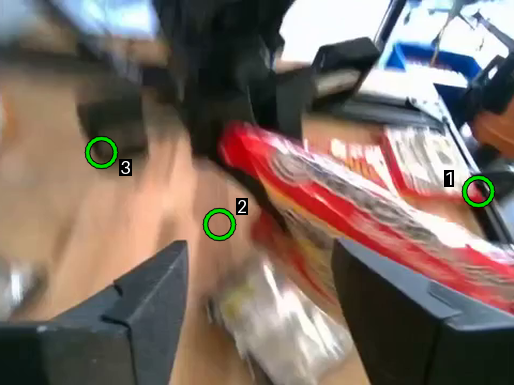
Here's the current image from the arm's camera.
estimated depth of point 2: 40 cm
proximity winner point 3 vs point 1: point 3
